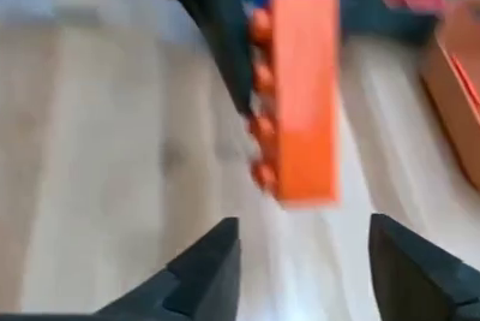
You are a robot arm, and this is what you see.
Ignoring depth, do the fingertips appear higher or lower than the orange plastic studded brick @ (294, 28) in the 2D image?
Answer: Lower
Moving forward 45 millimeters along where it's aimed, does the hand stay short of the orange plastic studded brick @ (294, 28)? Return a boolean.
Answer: False
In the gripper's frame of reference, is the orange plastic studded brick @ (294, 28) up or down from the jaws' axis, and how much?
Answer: Up by 54 millimeters
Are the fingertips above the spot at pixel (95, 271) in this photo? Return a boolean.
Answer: True
